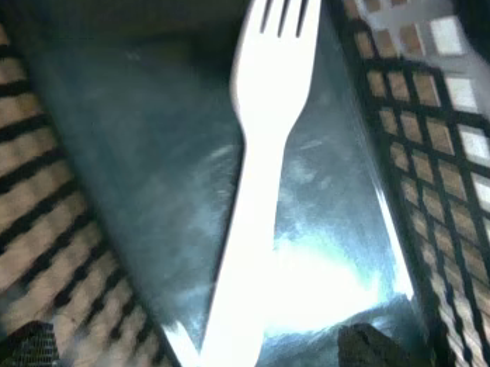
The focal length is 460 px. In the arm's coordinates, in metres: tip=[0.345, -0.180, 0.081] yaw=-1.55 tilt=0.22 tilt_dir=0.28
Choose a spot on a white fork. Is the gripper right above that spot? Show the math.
White fork: pixel (275, 55)
Where the gripper would land: (200, 217)
Gap right in the picture ≈ 0.025 m
Gap up in the picture ≈ 0.060 m
Picture right, in the arm's axes = (cos(yaw), sin(yaw)) = (cos(-1.55), sin(-1.55)) = (0.021, -1.000)
Picture up, in the arm's axes = (-sin(yaw), cos(yaw)) = (1.000, 0.021)
Move = gap right × picture right + gap up × picture up = 0.025 × (0.021, -1.000) + 0.060 × (1.000, 0.021) = (0.061, -0.024) m
Goal = tip + move = (0.345, -0.180) + (0.061, -0.024) = (0.406, -0.204) m
Length of the move = √(0.061² + (-0.024)²) = 0.066 m
Lined up (within 0.02 m)? 0.066 ≥ 0.02, so no
